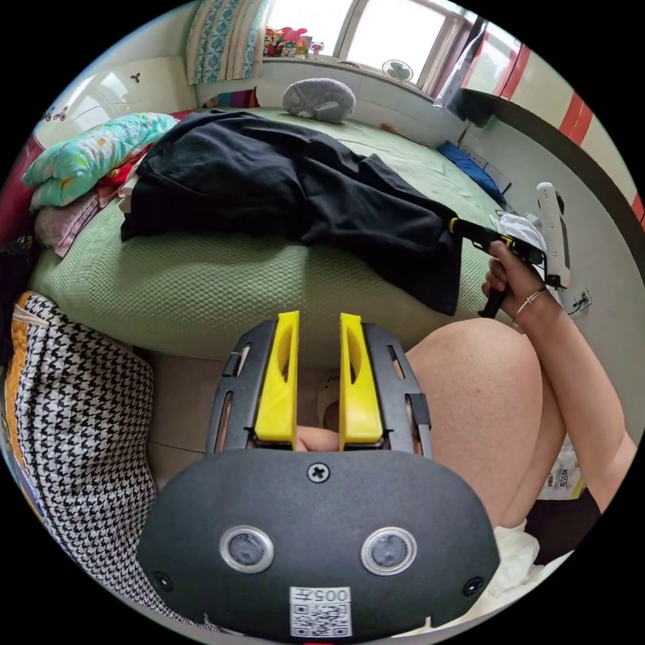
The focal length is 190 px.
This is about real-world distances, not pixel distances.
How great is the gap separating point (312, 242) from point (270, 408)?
0.247 meters

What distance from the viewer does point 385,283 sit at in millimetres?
275

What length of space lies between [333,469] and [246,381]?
0.050 m

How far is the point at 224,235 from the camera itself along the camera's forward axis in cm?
26.4

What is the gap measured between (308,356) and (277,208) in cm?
23.0

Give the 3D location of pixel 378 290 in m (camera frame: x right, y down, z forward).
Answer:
(0.081, -0.047, 0.272)

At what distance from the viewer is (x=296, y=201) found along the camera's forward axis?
25.2cm

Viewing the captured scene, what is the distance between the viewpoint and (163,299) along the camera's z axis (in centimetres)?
21.8

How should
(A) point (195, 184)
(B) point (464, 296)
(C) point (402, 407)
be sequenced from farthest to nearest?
(B) point (464, 296) > (A) point (195, 184) > (C) point (402, 407)

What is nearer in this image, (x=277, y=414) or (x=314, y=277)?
(x=277, y=414)

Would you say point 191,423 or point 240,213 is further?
point 191,423

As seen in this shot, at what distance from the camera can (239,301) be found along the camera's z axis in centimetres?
24.4

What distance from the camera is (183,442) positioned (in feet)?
1.590

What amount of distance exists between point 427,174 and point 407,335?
2.343ft

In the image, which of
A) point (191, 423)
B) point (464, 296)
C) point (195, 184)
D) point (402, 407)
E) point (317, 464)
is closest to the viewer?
point (317, 464)

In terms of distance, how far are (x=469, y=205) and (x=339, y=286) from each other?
2.320 ft

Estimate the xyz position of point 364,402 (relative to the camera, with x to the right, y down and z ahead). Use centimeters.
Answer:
(1.7, 3.2, 7.2)

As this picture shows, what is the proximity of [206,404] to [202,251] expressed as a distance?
1.800ft

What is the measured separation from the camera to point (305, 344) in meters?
0.284

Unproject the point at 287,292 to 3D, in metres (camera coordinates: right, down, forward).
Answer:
(-0.047, -0.040, 0.254)

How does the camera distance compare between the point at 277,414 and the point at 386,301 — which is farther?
the point at 386,301

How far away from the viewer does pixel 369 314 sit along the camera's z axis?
0.275 m

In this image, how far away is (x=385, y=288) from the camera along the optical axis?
0.898ft
